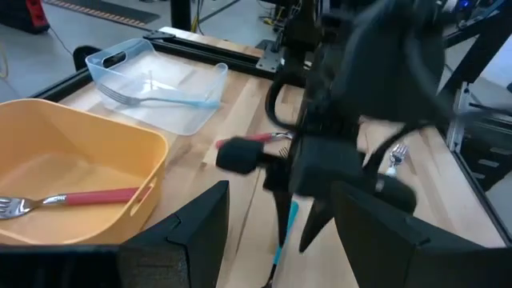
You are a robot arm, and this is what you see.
the red-handled fork seen at (73, 197) offset from the gripper tips along pointing direction (cm): 15.5
lateral correction for the red-handled fork seen at (73, 197): left
